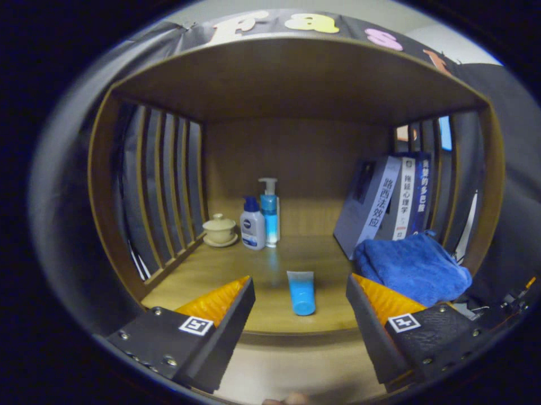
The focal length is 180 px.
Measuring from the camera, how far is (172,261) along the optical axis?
331 mm

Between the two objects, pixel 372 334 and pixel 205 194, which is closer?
pixel 372 334

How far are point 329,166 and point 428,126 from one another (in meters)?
0.288

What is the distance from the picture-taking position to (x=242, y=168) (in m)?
0.494

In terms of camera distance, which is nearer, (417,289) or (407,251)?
(417,289)

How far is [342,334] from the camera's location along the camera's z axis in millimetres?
161

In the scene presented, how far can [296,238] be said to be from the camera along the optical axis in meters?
0.494

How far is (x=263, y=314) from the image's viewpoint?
21.5 cm

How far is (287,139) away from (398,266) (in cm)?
42.6

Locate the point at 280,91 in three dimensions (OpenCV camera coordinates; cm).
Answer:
(0.8, -22.8, 27.5)

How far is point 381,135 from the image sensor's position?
43.4cm

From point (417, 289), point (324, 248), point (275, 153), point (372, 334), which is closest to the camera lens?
point (372, 334)

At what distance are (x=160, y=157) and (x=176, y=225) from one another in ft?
0.550

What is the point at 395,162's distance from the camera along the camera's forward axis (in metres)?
0.292

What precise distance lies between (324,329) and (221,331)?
182 mm

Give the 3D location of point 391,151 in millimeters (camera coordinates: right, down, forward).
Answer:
(338, -178, 428)

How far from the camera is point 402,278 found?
7.06 inches
